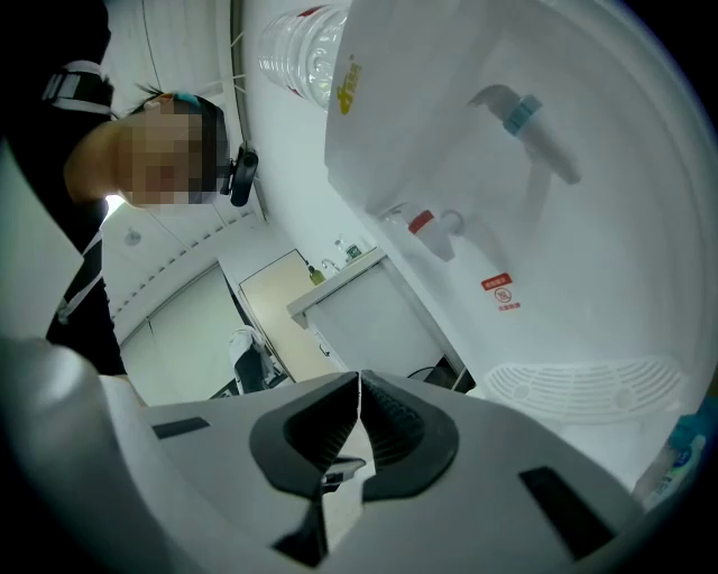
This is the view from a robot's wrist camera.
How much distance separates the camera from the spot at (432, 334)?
28.5 inches

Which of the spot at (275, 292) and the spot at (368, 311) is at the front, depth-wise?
The spot at (368, 311)

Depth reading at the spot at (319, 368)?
63.4 inches

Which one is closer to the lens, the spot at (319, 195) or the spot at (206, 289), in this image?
The spot at (319, 195)

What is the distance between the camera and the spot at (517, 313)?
5.5 inches

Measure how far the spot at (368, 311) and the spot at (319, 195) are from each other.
31.1 inches

